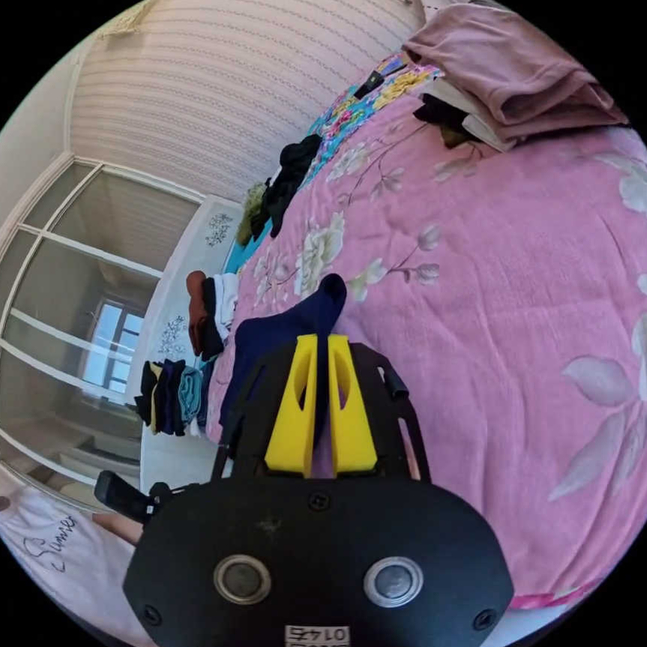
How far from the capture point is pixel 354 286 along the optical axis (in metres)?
0.225

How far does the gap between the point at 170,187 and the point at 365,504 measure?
225.3 centimetres

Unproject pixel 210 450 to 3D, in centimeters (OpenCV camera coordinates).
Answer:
(-75.0, 82.3, 110.9)

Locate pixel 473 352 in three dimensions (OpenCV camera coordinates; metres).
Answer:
(0.093, 0.017, 0.110)

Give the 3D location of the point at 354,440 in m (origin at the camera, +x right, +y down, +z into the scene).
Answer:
(0.010, 0.039, 0.063)

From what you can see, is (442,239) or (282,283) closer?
(442,239)

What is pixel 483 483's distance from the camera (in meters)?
0.074

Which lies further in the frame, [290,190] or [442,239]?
[290,190]

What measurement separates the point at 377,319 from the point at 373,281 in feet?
0.142

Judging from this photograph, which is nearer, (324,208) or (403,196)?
(403,196)

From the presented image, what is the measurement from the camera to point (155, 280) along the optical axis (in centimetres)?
120.8

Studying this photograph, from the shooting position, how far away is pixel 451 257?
13.9cm

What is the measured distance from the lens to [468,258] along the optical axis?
12.8 cm

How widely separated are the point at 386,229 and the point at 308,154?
2.085ft

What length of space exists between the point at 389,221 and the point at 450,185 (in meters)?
0.079

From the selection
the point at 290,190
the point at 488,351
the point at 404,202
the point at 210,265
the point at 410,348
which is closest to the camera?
the point at 488,351

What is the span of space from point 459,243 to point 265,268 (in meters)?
0.527

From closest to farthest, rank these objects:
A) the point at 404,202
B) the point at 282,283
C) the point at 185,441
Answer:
the point at 404,202, the point at 282,283, the point at 185,441

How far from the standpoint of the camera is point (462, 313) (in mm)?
123

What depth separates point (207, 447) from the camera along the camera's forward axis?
1.102 m

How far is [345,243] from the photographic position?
0.897 feet

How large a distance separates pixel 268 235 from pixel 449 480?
758mm

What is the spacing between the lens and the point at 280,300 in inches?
16.43
